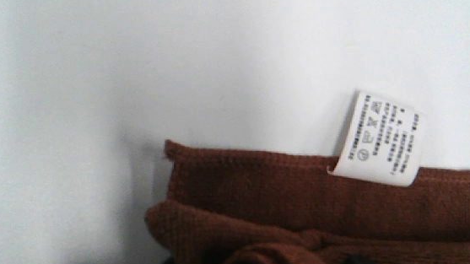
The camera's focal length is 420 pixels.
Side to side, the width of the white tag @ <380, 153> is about 0.026 m.
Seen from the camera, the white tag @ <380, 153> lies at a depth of 0.139 m.
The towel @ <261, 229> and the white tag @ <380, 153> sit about 0.053 m from each other.
